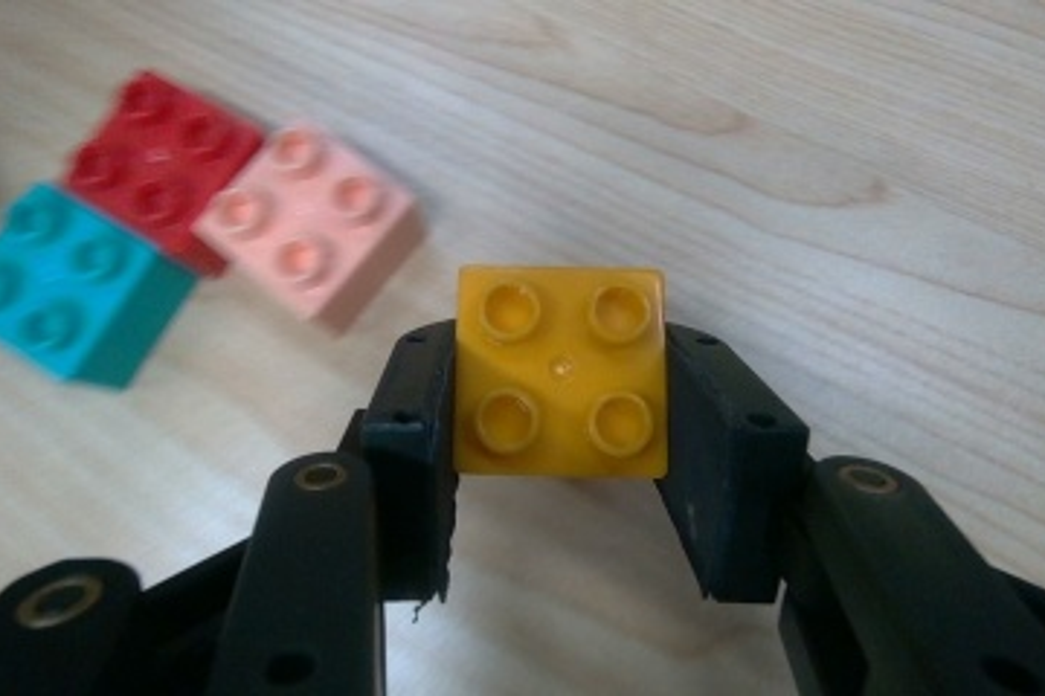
Operator: need width of the pink brick at column 312, row 224
Use cm. Reply in plain English.
Robot: Side to side, the width of the pink brick at column 312, row 224 is about 3.5 centimeters.
Operator: what depth is the yellow brick at column 558, row 326 at
Use cm. Reply in plain English.
Robot: The yellow brick at column 558, row 326 has a depth from the camera of 9.5 centimeters.
Operator: Checking: how far is the pink brick at column 312, row 224 from my camera right now (cm)? Reply in plain English.
Robot: The pink brick at column 312, row 224 sits 12.4 centimeters from the camera.
